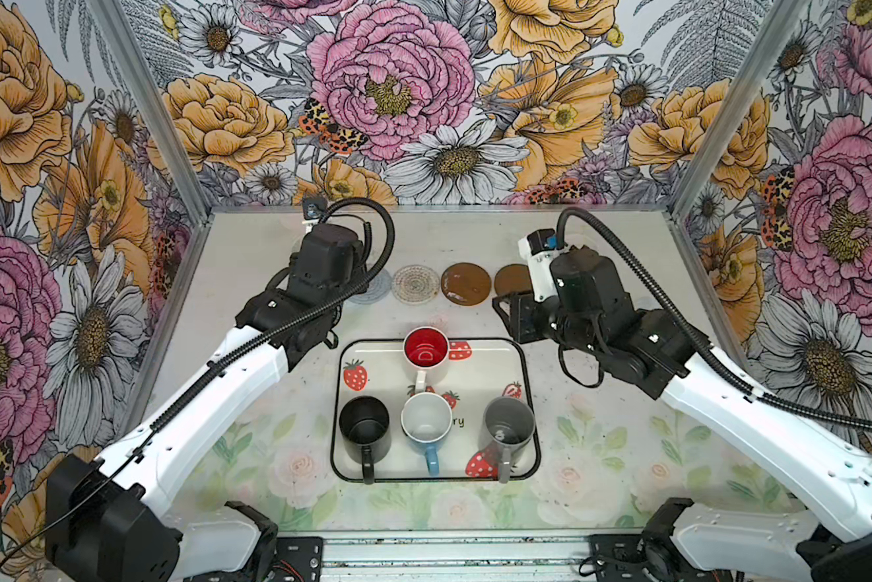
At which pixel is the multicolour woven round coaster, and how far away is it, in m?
(414, 285), 1.094 m
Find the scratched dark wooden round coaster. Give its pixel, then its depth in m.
(465, 283), 1.099 m
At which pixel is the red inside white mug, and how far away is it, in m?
(426, 347), 0.957 m
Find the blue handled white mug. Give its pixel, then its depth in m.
(427, 417), 0.860 m
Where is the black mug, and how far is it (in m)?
(366, 421), 0.879 m
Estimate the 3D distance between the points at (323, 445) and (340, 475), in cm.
6.6
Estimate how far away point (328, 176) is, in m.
1.214
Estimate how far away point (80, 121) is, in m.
0.845
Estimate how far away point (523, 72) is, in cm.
101.7
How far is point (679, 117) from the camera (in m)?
1.103
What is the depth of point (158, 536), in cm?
41.7
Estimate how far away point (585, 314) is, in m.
0.563
